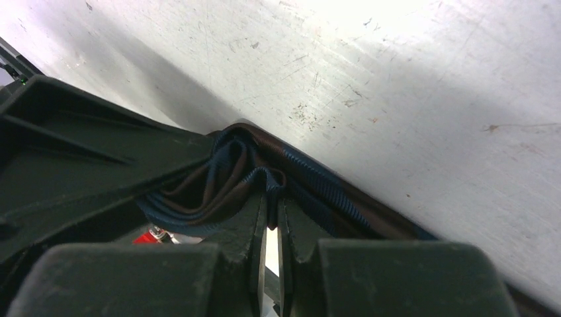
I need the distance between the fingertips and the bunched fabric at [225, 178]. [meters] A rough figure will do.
Around 0.03 meters.

